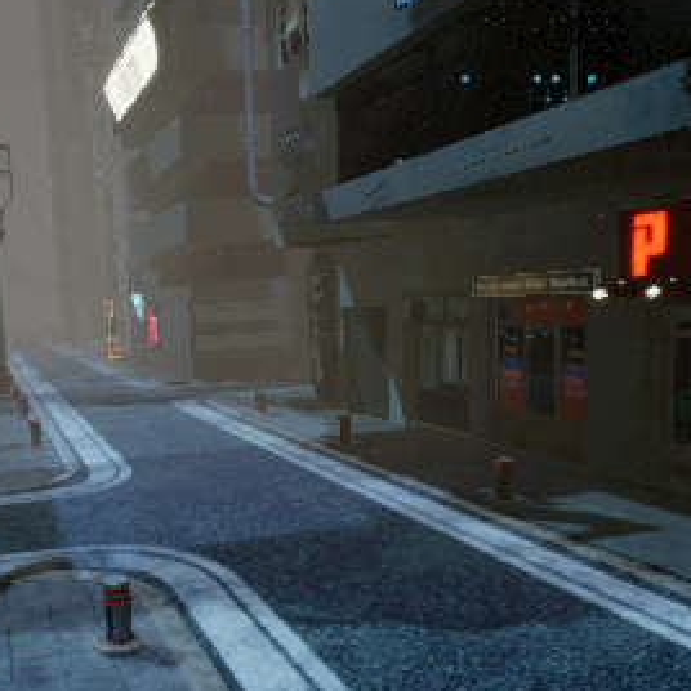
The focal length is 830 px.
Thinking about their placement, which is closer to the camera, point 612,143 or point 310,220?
point 612,143

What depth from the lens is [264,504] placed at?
1165cm

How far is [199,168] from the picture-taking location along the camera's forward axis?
32288 mm

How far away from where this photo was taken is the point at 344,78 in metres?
12.9

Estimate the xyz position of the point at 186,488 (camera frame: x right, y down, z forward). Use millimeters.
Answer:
(-2539, 2292, 12671)

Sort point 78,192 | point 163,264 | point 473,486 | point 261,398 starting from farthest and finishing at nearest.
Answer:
point 78,192, point 163,264, point 261,398, point 473,486

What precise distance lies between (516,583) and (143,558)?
13.2ft

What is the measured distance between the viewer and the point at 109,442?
56.3ft

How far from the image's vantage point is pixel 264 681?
6.15 m

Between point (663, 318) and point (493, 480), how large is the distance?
10.2ft

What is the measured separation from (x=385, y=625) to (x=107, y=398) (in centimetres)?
1994

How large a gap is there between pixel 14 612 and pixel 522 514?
20.9ft

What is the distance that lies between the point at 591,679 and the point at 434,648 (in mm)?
1165

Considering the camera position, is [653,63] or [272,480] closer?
[653,63]

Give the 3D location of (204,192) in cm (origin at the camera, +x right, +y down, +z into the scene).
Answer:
(-563, -582, 3214)

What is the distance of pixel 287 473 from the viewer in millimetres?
13734

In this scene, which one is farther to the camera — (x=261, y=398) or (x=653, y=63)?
(x=261, y=398)

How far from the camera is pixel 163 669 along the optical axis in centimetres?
629

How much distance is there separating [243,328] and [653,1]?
23.7 m

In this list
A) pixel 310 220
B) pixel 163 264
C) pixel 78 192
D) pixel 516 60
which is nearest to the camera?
pixel 516 60

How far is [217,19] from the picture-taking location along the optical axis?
30511mm

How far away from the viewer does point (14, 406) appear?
24.3m

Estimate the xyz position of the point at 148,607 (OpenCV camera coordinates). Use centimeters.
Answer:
(-191, 254, 756)
